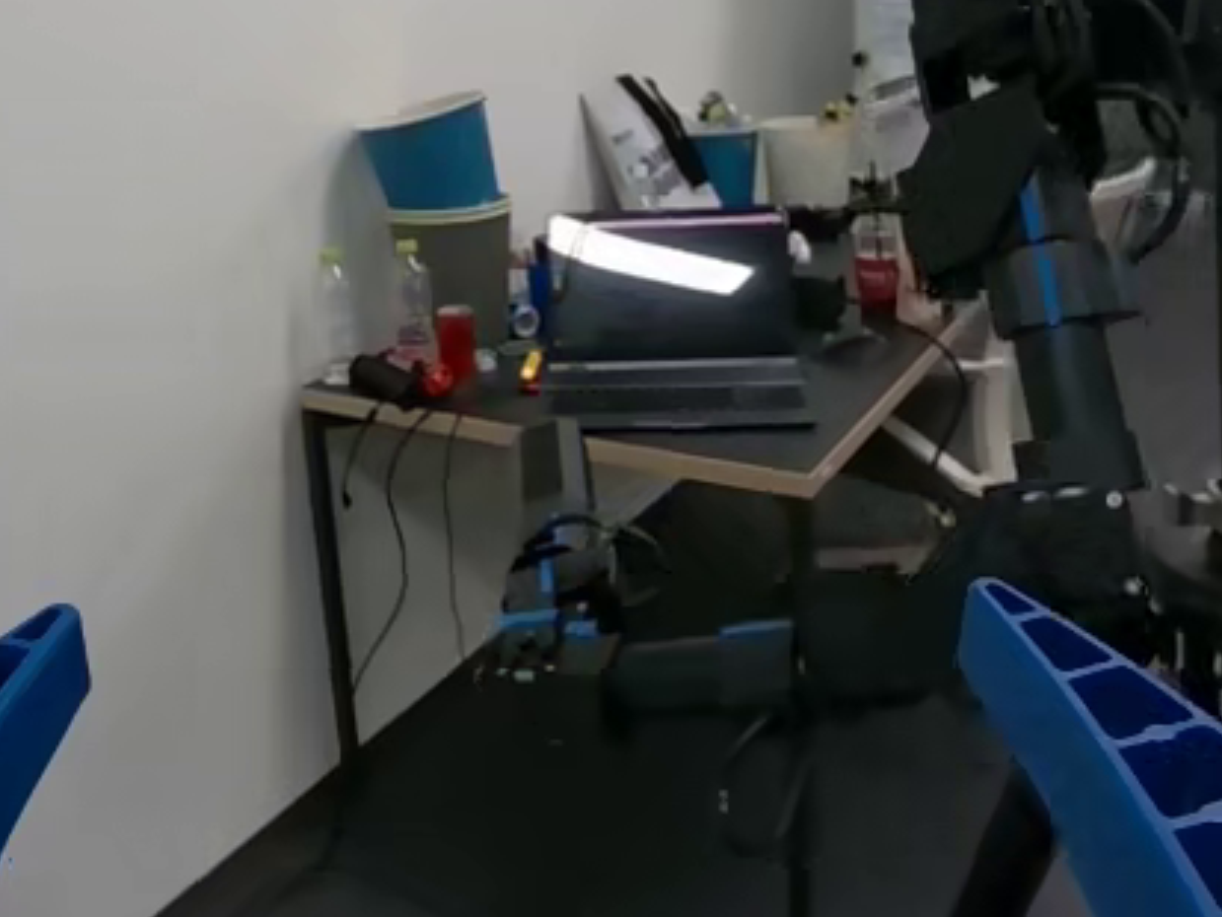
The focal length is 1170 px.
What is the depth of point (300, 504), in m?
1.755
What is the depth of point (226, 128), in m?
1.573
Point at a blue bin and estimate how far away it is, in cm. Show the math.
Location: (439, 155)
Edges: (375, 167), (489, 147)
Size in pixels = √((489 − 375)² + (167 − 147)²) = 116 px
True size ≈ 17.7 cm
Distance = focal length × true size / size in pixels = 1170 × 17.7 / 116 = 178.5 cm
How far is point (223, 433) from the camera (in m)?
1.612
